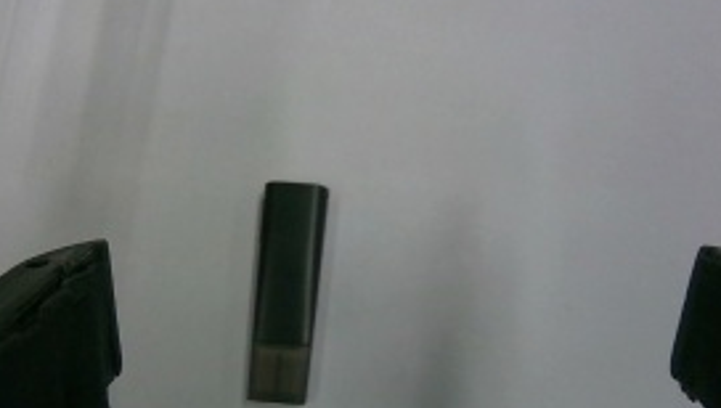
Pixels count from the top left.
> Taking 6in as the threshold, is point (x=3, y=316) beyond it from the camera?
no
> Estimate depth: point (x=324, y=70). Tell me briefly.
Approximately 7.2in.
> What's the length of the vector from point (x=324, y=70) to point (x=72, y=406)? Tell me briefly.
Roughly 5.1in.
